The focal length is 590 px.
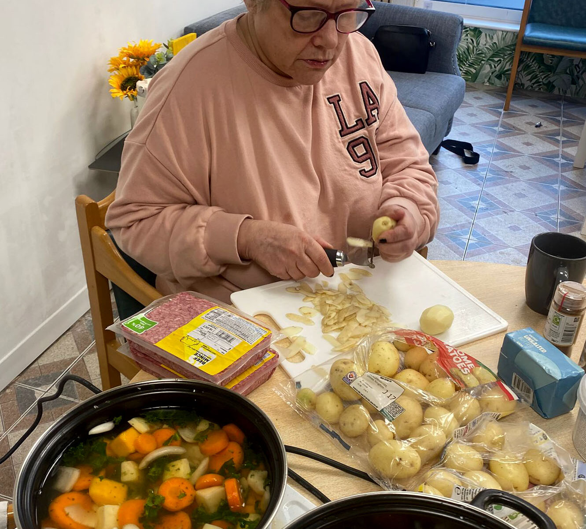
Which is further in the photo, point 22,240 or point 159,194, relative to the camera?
point 22,240

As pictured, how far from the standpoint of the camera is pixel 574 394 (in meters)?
0.84

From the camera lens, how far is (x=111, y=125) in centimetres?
245

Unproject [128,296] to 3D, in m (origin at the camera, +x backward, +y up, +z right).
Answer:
(-1.35, -0.07, -0.38)

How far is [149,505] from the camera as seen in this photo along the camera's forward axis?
2.08 ft

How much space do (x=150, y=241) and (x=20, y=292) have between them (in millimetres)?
1158

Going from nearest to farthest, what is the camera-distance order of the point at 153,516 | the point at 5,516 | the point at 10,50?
the point at 153,516
the point at 5,516
the point at 10,50

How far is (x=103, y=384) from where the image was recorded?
147 cm

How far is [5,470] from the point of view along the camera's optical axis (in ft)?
5.73

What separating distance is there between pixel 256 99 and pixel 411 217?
409mm

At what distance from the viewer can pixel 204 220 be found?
1.14m

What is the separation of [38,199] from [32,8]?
62cm

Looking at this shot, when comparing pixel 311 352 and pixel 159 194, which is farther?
pixel 159 194

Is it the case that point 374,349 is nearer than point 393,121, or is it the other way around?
point 374,349

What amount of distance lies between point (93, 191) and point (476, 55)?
4191 millimetres

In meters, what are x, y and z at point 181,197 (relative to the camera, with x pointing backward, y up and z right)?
(-1.17, 0.13, -0.22)

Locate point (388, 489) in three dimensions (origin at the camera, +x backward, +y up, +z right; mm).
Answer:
(-733, -279, 118)

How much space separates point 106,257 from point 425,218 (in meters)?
0.70

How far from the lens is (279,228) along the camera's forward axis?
3.72ft

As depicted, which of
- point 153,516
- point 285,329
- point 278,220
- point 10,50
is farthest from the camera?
point 10,50

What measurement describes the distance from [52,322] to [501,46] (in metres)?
4.60

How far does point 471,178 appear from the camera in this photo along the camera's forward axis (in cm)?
371

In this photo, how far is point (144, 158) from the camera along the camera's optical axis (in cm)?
113
